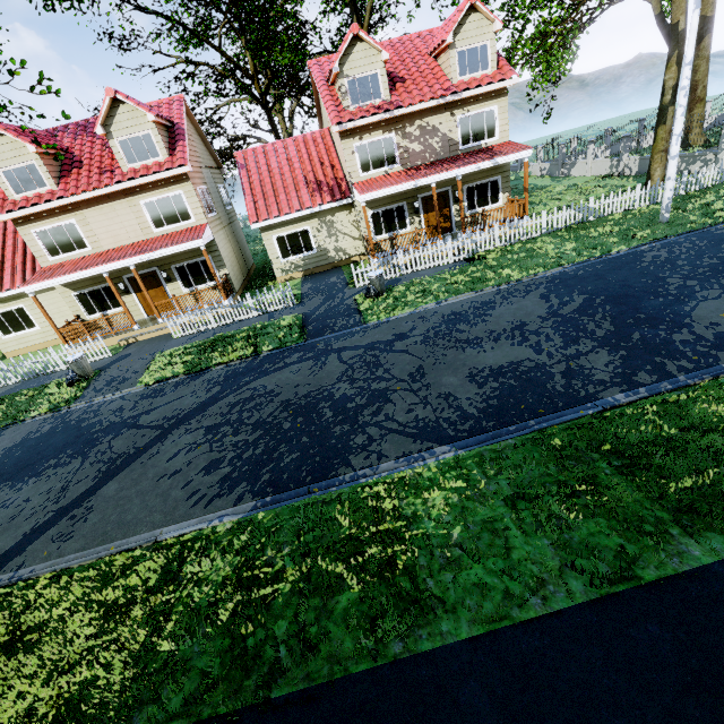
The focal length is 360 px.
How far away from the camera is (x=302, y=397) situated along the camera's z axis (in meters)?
9.45

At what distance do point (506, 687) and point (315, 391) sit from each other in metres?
6.97

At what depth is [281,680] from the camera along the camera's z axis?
4000 millimetres

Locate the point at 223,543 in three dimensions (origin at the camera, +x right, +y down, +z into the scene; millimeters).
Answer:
(-2309, 3025, 6031)

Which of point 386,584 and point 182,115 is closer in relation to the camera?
point 386,584

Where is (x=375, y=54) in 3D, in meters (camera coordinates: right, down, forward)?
(0.55, -13.05, 15.38)

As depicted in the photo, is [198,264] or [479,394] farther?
[198,264]

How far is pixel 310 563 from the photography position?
524 cm

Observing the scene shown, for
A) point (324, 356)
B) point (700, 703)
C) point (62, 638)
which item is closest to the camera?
point (700, 703)

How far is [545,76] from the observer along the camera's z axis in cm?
1719

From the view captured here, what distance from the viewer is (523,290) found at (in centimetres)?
1212

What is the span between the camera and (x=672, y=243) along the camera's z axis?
1259 centimetres

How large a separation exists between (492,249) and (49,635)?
17.8 metres

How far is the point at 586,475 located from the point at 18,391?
19611mm

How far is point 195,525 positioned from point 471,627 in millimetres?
4855

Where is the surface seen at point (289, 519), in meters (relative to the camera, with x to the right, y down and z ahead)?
(-1.24, 2.68, 6.15)

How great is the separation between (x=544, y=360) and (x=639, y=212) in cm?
1276

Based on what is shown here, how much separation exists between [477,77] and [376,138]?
5.20 m

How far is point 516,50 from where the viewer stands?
17141 mm

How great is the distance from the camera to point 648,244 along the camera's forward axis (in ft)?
42.8

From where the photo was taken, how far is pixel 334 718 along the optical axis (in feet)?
12.1

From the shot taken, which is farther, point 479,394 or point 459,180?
point 459,180

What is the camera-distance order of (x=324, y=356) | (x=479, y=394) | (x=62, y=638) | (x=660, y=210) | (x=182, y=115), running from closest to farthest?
(x=62, y=638) → (x=479, y=394) → (x=324, y=356) → (x=660, y=210) → (x=182, y=115)
